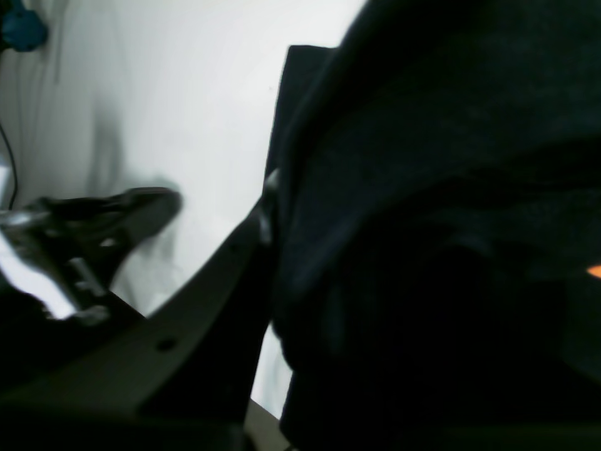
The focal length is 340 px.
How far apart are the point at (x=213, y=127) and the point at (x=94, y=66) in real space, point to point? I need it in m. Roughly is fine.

0.22 m

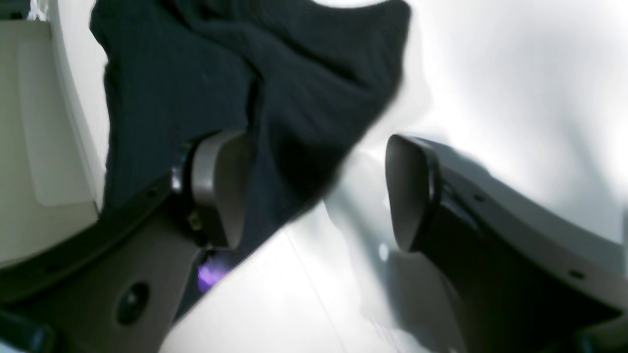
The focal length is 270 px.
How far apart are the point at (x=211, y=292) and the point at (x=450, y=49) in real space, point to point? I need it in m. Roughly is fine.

0.27 m

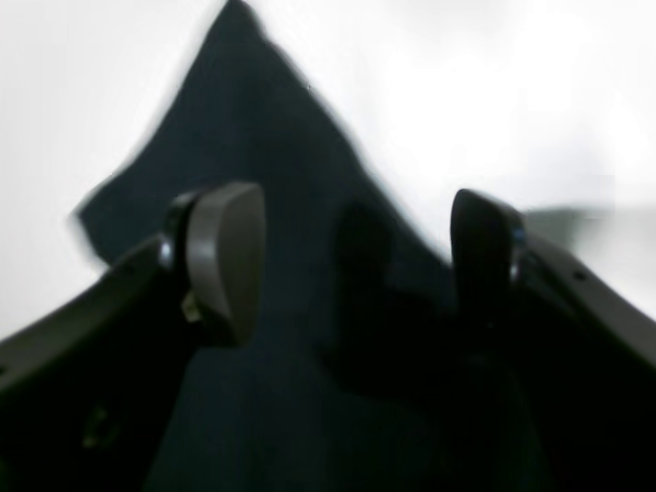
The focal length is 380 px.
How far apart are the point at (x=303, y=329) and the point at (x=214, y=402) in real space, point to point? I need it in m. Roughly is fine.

0.08 m

